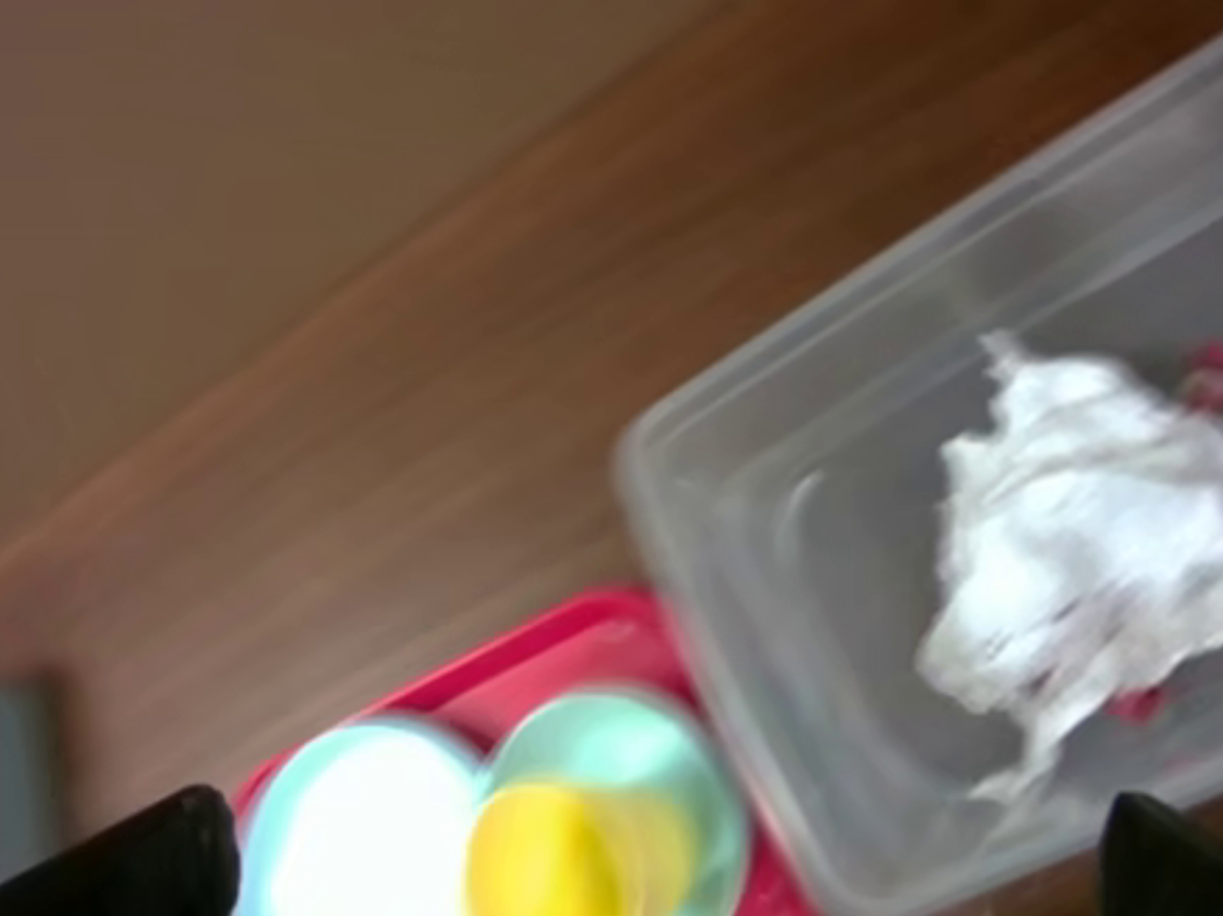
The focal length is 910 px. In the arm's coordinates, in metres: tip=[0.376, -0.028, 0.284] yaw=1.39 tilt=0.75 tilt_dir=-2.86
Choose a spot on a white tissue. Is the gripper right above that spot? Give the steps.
White tissue: at (1104, 576)
Where the gripper would land: (956, 746)
Error right in the picture ≈ 0.056 m
Error up in the picture ≈ 0.059 m
Picture right, in the arm's axes = (cos(yaw), sin(yaw)) = (cos(1.39), sin(1.39)) = (0.180, 0.984)
Picture up, in the arm's axes = (-sin(yaw), cos(yaw)) = (-0.984, 0.180)
Move = error right * picture right + error up * picture up = 0.056 * (0.180, 0.984) + 0.059 * (-0.984, 0.180) = (-0.048, 0.066) m
Target = tip + move = (0.376, -0.028) + (-0.048, 0.066) = (0.328, 0.038) m
Length of the move = sqrt((-0.048)^2 + 0.066^2) = 0.082 m
Lined up (within 0.02 m)? 0.082 >= 0.02, so no
